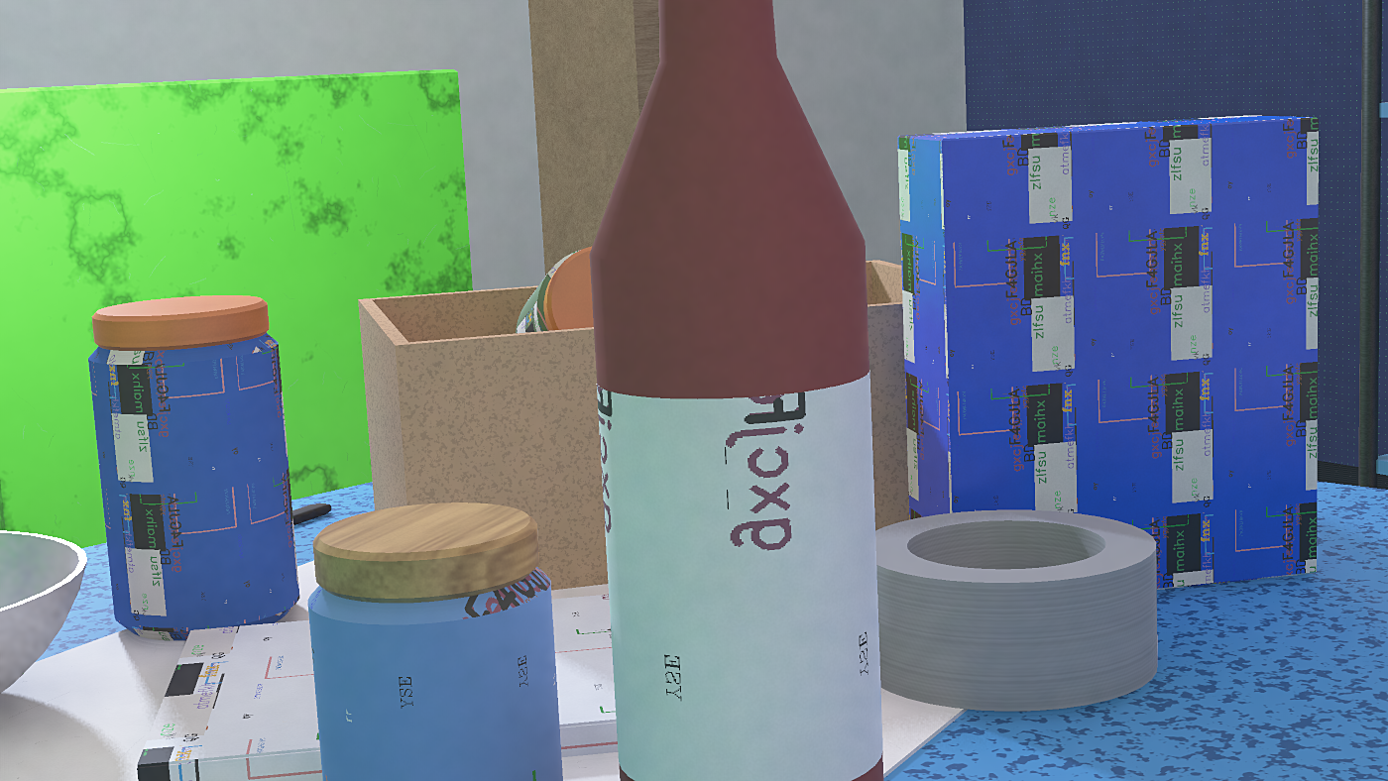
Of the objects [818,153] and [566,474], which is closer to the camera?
[818,153]

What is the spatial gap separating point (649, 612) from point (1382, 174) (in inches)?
171.15

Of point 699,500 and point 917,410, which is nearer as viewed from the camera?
point 699,500

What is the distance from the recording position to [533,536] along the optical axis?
57.9 centimetres

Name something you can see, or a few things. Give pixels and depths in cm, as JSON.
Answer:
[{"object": "jar", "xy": [434, 647], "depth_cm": 55.4}, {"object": "box", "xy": [1119, 332], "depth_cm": 82.2}]

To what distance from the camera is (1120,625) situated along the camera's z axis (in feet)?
2.31

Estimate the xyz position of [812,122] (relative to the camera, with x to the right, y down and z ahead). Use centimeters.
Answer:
(32.5, -73.5, 528.4)

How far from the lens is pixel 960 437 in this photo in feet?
2.67

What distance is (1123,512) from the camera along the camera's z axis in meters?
0.83

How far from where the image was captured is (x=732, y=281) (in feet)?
1.63

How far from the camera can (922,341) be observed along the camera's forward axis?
2.761ft

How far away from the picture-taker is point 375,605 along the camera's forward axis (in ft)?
1.83

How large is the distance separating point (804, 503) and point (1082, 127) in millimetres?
389

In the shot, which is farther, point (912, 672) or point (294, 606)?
point (294, 606)

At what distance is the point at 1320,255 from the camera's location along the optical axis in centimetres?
468.5

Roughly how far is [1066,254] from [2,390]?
1.50 meters

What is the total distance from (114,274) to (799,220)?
1742mm

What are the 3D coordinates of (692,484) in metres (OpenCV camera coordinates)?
(0.000, 0.025, 0.507)
